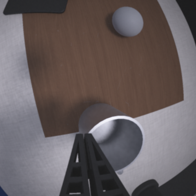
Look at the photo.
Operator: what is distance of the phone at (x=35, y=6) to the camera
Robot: 6.1in
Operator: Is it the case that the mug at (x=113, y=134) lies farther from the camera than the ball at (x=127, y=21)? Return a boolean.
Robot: True
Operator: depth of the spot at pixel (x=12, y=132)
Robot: 7.0in
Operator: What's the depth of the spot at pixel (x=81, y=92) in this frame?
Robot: 7.8in
